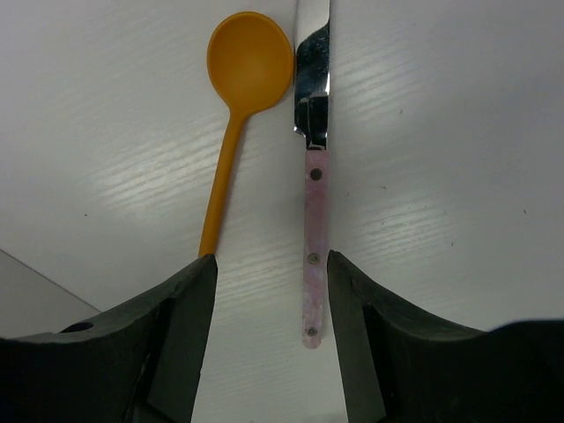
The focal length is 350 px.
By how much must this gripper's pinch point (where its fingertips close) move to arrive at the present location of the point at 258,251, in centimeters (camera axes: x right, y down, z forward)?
(-0.9, 0.2, 5.0)

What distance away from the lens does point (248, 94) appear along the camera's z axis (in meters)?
0.171

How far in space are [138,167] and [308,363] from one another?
0.155 m

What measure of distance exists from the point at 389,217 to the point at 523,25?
0.106 meters

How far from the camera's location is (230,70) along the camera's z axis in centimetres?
16.7

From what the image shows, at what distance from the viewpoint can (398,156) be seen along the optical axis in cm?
17.7

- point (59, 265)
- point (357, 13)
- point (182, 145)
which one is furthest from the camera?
point (59, 265)

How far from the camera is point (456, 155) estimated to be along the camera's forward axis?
17.4 cm

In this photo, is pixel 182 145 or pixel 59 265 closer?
pixel 182 145

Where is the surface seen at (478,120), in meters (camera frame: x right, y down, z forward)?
(0.095, -0.046, 0.169)

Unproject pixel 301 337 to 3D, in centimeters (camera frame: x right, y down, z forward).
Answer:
(1.1, 7.6, 21.3)

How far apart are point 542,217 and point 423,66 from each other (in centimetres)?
10.0

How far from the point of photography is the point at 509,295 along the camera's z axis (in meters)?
0.192

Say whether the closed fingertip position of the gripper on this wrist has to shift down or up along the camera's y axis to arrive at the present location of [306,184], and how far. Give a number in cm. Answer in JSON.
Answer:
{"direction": "up", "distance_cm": 3.4}

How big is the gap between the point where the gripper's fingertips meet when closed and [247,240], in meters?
0.051

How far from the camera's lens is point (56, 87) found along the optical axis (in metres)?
0.184

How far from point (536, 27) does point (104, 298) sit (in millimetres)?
273

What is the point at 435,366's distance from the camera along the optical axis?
0.155ft

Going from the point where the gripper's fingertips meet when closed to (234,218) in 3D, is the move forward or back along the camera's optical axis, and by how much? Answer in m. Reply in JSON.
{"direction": "forward", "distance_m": 0.046}

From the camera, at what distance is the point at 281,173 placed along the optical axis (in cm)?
18.5

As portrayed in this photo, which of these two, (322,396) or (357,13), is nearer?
(357,13)

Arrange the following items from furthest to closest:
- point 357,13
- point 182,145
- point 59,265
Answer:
point 59,265, point 182,145, point 357,13

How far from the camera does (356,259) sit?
0.195 meters

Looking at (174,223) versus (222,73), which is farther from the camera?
(174,223)

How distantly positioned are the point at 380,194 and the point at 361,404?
0.392ft

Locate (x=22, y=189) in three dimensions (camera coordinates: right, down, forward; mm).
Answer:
(-154, -15, 202)

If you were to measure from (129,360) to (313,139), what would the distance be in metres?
0.135
